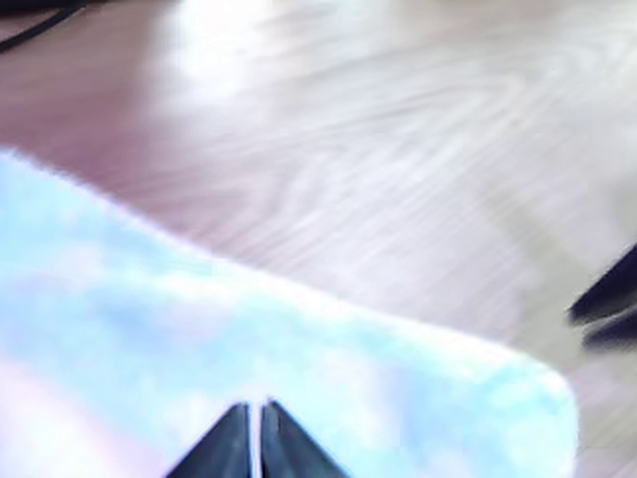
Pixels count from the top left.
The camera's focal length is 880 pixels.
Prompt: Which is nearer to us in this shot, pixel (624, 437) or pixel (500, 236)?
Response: pixel (624, 437)

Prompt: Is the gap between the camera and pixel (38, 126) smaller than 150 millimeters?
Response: no

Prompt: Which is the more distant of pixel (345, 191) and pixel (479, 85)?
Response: pixel (479, 85)

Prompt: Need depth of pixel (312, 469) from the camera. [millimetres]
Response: approx. 107 millimeters

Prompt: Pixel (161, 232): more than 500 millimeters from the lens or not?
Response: no

